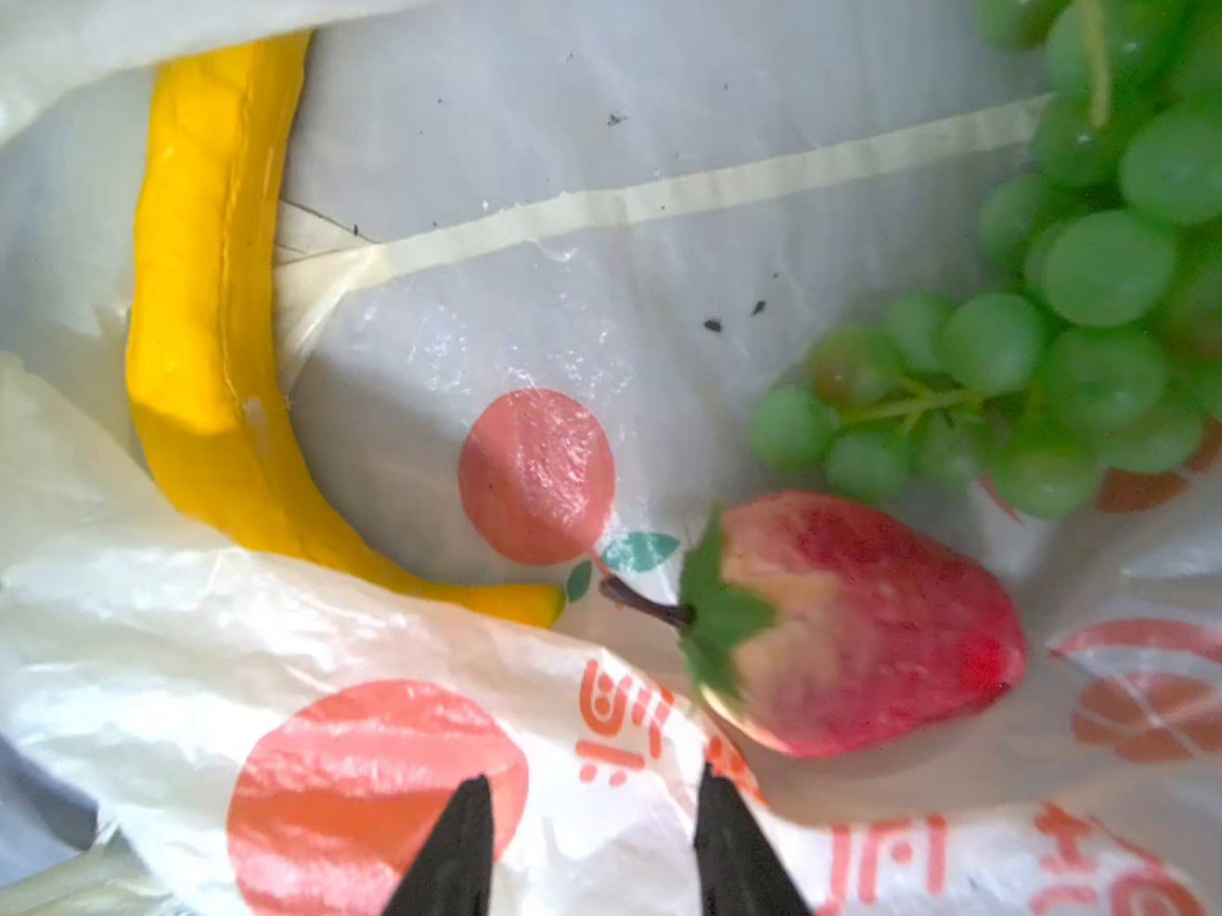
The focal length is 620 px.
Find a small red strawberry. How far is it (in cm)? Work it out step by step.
Pixel: (849, 632)
Endpoints: (688, 666), (980, 567)
Span in pixels = √((980 − 688)² + (666 − 567)²) = 308 px
Physical span ≈ 6.2 cm
Depth = focal length × physical span ÷ span in pixels = 620 × 6.2 ÷ 308 = 12.5 cm
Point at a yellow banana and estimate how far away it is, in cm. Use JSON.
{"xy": [206, 396], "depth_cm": 14.1}
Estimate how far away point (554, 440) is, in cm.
16.4
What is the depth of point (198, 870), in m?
0.132
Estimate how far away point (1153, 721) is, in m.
0.118
